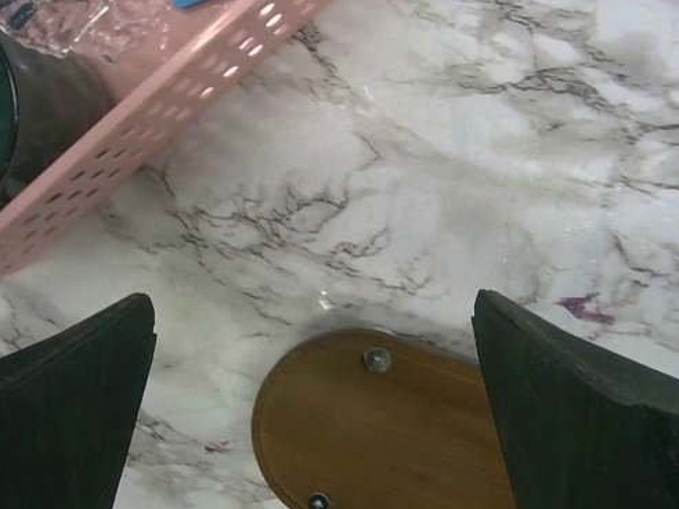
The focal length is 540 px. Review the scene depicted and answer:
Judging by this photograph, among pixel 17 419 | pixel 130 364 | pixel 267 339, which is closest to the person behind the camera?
pixel 17 419

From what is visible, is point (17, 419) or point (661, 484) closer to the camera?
point (661, 484)

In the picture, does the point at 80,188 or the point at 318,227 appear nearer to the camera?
the point at 80,188

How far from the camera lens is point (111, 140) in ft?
0.68

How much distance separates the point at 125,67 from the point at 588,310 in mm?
259

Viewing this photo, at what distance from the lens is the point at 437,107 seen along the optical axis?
257mm

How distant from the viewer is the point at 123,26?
10.51 inches

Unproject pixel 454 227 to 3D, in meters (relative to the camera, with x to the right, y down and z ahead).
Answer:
(0.056, -0.013, 0.264)

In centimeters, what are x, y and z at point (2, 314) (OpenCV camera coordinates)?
(-18.8, 3.4, 30.0)

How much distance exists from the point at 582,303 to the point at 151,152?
0.22 m

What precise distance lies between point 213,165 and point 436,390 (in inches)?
6.06

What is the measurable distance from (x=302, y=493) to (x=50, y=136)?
19.5 cm

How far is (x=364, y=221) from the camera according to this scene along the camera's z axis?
269 millimetres

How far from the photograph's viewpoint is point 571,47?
24.6 centimetres

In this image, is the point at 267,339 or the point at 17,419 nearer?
the point at 17,419

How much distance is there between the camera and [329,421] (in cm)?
25.7

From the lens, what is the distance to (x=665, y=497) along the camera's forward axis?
0.07 meters

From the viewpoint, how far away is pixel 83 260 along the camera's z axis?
0.949 ft

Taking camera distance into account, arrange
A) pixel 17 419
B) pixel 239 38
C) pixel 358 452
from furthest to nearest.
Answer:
1. pixel 358 452
2. pixel 239 38
3. pixel 17 419

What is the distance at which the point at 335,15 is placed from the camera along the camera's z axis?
25.6 cm

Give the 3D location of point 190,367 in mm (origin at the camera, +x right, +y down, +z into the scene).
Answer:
(-80, 60, 291)

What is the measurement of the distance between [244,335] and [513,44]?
0.639 feet

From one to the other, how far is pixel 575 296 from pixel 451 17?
5.74 inches
